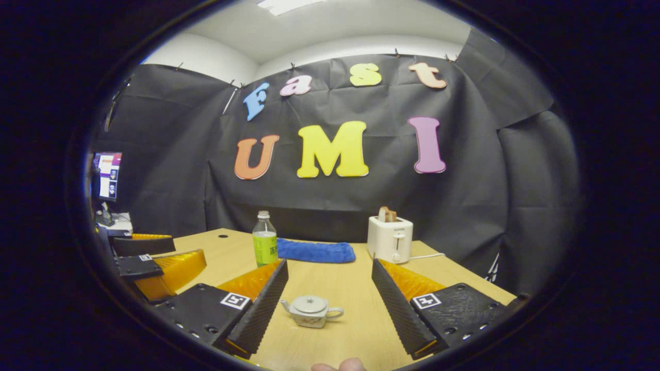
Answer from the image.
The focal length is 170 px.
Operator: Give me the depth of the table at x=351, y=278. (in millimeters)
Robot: 404 millimeters.
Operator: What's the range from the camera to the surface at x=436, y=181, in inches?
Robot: About 25.1 inches.
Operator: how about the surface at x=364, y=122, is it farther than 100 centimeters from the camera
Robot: nope
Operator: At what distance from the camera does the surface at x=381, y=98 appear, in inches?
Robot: Its depth is about 30.2 inches.
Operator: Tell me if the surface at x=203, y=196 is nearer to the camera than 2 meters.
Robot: yep
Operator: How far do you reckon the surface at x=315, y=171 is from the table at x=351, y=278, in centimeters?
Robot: Approximately 58.1 centimeters.
